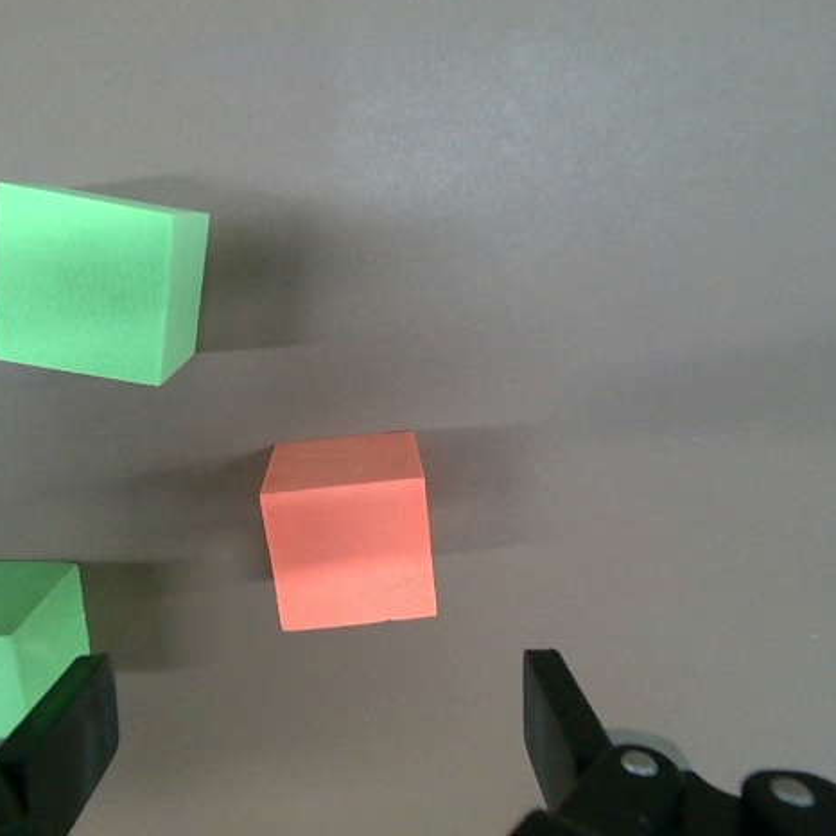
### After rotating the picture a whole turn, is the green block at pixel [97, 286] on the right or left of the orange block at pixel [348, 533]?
Left

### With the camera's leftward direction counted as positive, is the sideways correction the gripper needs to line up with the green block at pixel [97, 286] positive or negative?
Positive

